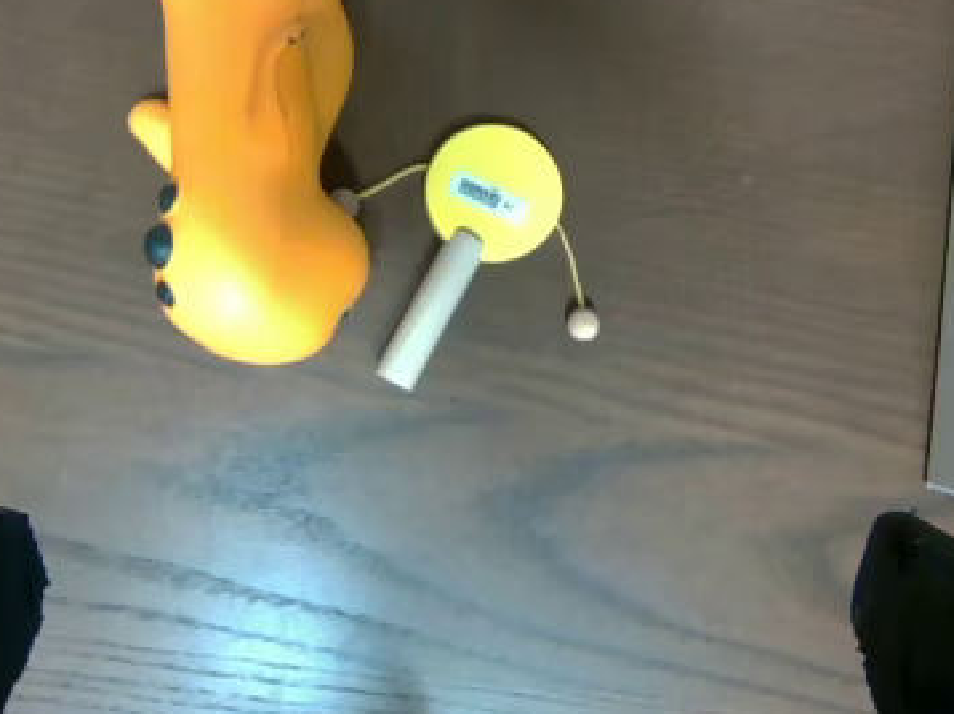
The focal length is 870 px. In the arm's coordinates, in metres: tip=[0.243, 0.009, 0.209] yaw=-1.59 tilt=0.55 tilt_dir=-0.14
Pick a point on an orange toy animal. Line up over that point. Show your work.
Orange toy animal: at (254, 246)
Going straight down, the gripper lands at: (385, 399)
Gap right in the picture ~ -0.040 m
Gap up in the picture ~ 0.049 m
Picture right, in the arm's axes = (cos(yaw), sin(yaw)) = (cos(-1.59), sin(-1.59)) = (-0.019, -1.000)
Picture up, in the arm's axes = (-sin(yaw), cos(yaw)) = (1.000, -0.019)
Move = gap right * picture right + gap up * picture up = -0.040 * (-0.019, -1.000) + 0.049 * (1.000, -0.019) = (0.050, 0.039) m
New position = tip + move = (0.243, 0.009) + (0.050, 0.039) = (0.293, 0.048) m
Length of the move = sqrt(0.050**2 + 0.039**2) = 0.063 m
Lined up to begin with (within 0.02 m)? 0.063 >= 0.02, so no
